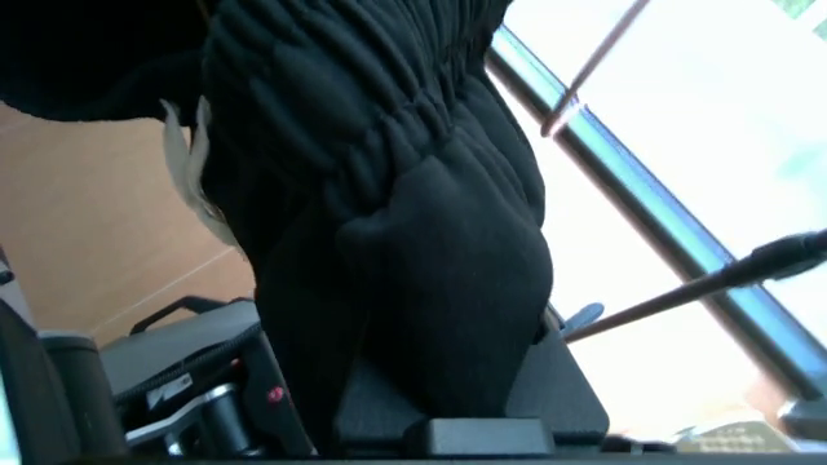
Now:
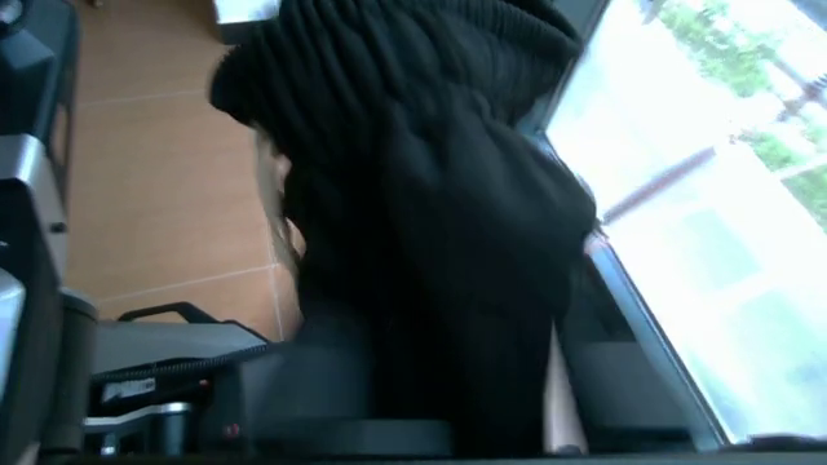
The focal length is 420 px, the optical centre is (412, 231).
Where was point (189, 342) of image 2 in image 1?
[209, 330]
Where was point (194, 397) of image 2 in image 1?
[232, 376]
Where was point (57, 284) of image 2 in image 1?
[34, 332]
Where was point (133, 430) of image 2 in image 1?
[188, 424]
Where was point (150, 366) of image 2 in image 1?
[179, 364]
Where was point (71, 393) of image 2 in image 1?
[99, 423]
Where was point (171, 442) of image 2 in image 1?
[227, 421]
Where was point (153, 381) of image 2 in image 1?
[188, 376]
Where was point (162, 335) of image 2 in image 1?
[179, 332]
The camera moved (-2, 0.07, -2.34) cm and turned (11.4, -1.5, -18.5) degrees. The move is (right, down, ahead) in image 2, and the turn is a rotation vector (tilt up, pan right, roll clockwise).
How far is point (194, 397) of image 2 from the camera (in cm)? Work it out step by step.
Match in image 1: (232, 376)
Lens distortion: small
Corrected for the turn = (232, 376) rotated by (-11.4, 1.5, 18.5) degrees = (178, 403)
Disparity in x = 178 - 194 = -16 px
Pixels from centre = 178 - 412 = -234 px
Depth = (focal length * move right - pixels from centre * move ahead) / disparity = (420 * (-2) - (-234) * (-2.34)) / (-16) = (-840 - 547.56) / (-16) = -1387.56 / (-16) = 86.7 cm
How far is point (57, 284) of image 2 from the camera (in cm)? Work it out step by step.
Match in image 1: (34, 332)
Lens distortion: too large to triangulate
Estimated depth ≈ 36.2 cm
